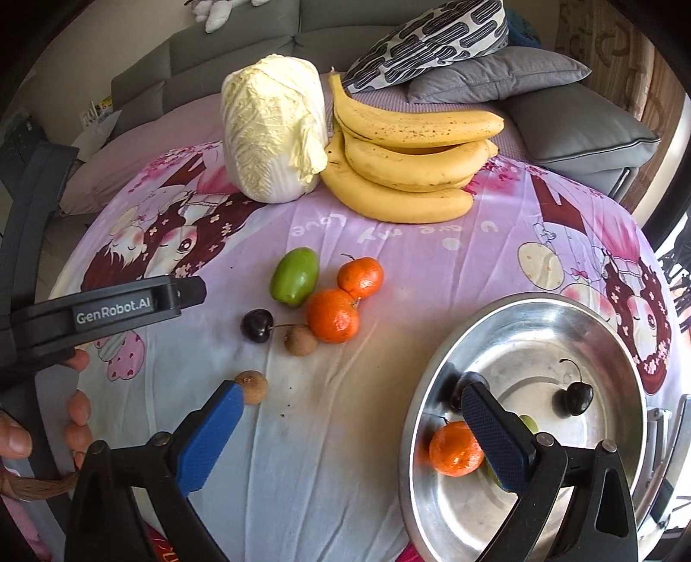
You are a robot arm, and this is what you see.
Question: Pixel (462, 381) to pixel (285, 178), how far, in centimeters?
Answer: It's about 23.7 centimeters.

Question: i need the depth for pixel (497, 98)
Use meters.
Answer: 0.368 meters.

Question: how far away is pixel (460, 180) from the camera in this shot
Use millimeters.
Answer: Maybe 228 millimeters.

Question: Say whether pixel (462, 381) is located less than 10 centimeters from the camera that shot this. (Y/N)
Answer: N

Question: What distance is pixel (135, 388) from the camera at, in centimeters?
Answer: Approximately 18.6 centimeters.

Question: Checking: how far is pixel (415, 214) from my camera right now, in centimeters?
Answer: 24.8 centimeters, roughly.

